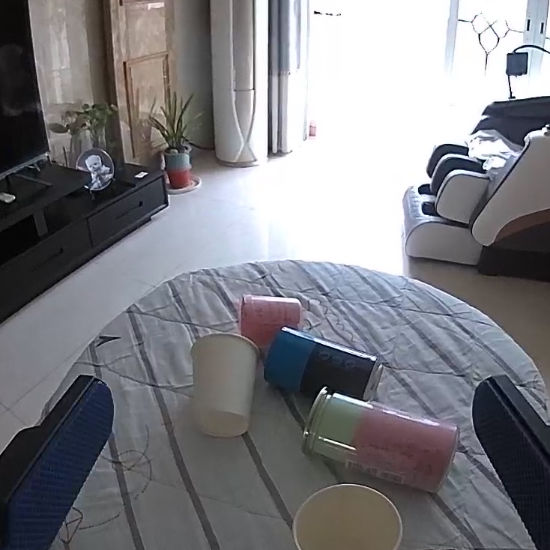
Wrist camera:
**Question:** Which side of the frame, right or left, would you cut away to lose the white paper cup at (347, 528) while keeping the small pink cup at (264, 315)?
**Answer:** Right

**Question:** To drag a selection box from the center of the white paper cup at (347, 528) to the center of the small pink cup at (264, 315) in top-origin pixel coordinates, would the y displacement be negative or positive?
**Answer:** Negative

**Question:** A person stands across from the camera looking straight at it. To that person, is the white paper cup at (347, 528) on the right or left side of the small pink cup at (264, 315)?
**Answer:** Left

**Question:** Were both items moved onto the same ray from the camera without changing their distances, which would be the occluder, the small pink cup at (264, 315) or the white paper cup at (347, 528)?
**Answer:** The white paper cup

